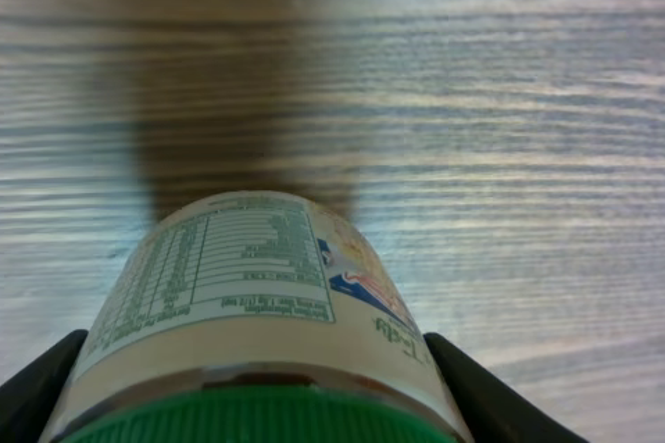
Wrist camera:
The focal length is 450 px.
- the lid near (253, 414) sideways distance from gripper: 1mm left.
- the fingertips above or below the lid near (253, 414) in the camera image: Above.
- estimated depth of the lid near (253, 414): 53mm.
